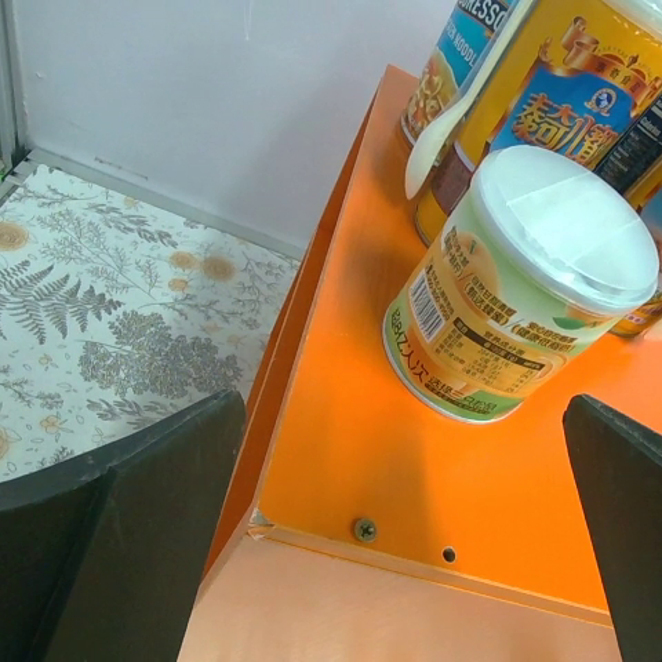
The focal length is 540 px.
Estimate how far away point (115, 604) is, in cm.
9.0
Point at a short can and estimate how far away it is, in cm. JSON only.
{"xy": [526, 283], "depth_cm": 16.8}
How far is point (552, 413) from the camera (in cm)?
25.1
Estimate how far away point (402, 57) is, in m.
0.55
